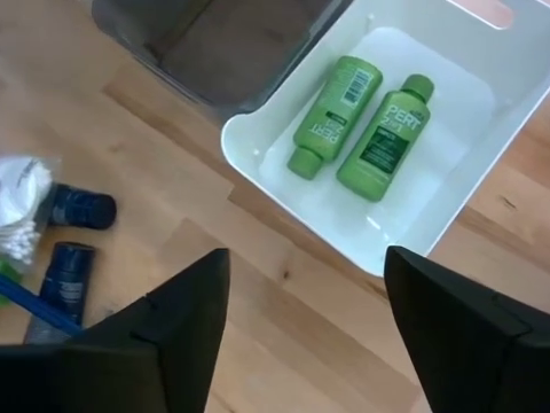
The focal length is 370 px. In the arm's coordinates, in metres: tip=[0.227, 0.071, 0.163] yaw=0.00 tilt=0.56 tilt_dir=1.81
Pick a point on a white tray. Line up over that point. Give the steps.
White tray: at (541, 52)
Going straight down, the gripper lands at: (329, 273)
Gap right in the picture ≈ 0.139 m
Gap up in the picture ≈ 0.139 m
Picture right, in the arm's axes = (cos(yaw), sin(yaw)) = (cos(0.00), sin(0.00)) = (1.000, 0.000)
Picture up, in the arm's axes = (-sin(yaw), cos(yaw)) = (0.000, 1.000)
Move = gap right × picture right + gap up × picture up = 0.139 × (1.000, 0.000) + 0.139 × (0.000, 1.000) = (0.139, 0.139) m
New position = tip + move = (0.227, 0.071) + (0.139, 0.139) = (0.366, 0.210) m
Distance to move = √(0.139² + 0.139²) = 0.197 m
Already lined up (within 0.02 m)? 0.197 ≥ 0.02, so no
